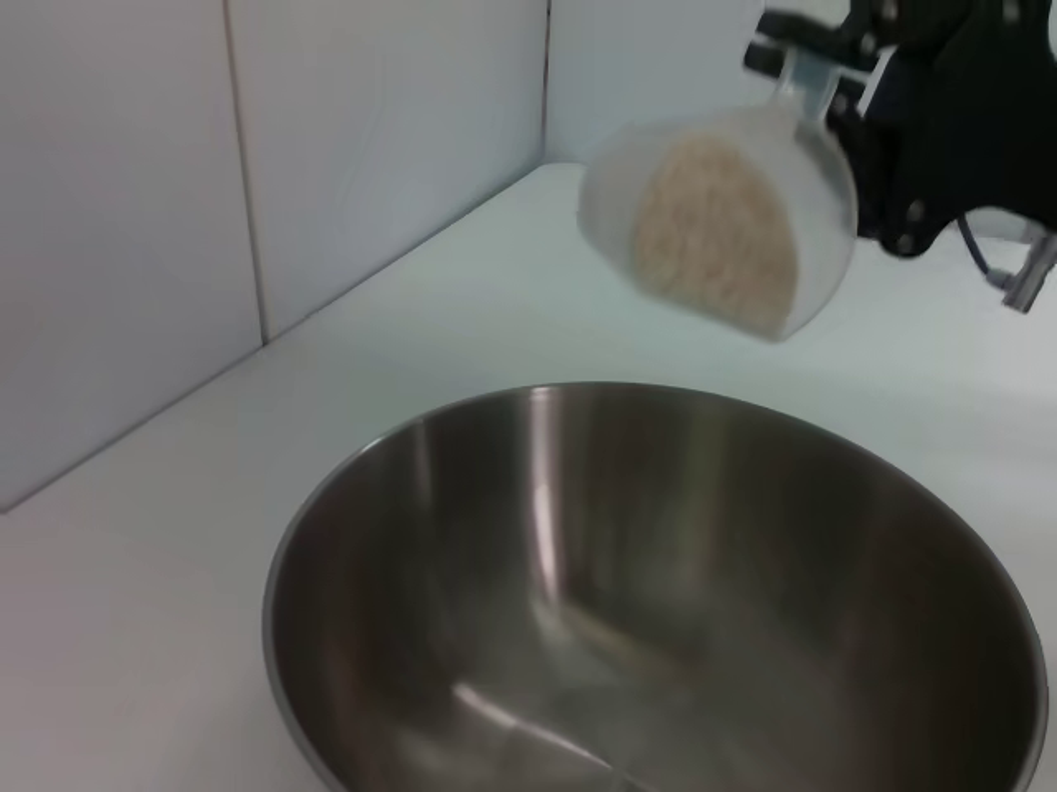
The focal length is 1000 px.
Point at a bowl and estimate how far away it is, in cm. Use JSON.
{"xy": [661, 578], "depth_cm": 41.1}
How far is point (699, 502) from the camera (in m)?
0.406
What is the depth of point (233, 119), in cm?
52.7
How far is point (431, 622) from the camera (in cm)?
37.6
